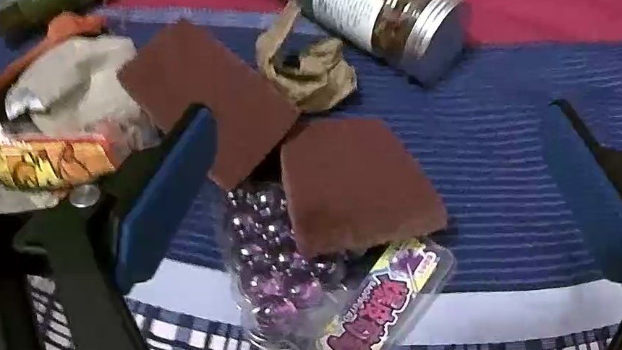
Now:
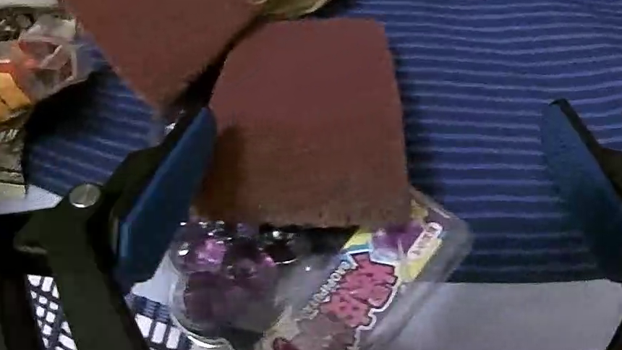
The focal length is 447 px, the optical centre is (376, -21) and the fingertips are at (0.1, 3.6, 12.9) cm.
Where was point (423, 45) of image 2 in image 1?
[413, 132]
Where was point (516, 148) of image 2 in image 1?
[491, 202]
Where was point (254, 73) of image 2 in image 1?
[301, 156]
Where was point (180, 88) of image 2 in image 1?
[246, 171]
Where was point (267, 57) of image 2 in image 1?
[313, 147]
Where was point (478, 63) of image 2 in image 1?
[457, 144]
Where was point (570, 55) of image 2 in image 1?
[526, 135]
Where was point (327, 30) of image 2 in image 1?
[352, 126]
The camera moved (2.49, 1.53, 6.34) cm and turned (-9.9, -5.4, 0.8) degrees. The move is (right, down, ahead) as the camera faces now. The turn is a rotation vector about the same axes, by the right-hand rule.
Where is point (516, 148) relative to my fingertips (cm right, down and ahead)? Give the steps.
In image 1: (491, 202)
Lens distortion: too large to triangulate
Depth by eye ≈ 14.3 cm
Right of the camera ≈ 4.9 cm
Down from the camera ≈ 5.9 cm
From the fingertips = (right, down, depth) - fingertips = (4.9, 5.9, 14.3) - (0.1, 3.6, 12.9) = (4.8, 2.3, 1.4) cm
Between the fingers? no
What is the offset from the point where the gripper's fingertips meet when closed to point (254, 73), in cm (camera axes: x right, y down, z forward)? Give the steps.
In image 1: (301, 156)
Lens distortion: significant, but it mostly cancels in the depth
Without the rotation = (301, 156) rotated by (9.9, 5.4, -0.8) degrees = (348, 71)
Shift in x = 348 - 254 = 94 px
Pixels from centre = 348 - 376 = -28 px
Depth = (focal length * move right - pixels from centre * move ahead) / shift = (447 * 2.49 - (-28) * 6.34) / 94 = (1113.03 - (-177.52)) / 94 = 1290.55 / 94 = 13.7 cm
Right of the camera ≈ -3.9 cm
Down from the camera ≈ 3.0 cm
From the fingertips = (right, down, depth) - fingertips = (-3.9, 3.0, 13.7) - (0.1, 3.6, 12.9) = (-4.0, -0.6, 0.8) cm
Between the fingers? maybe
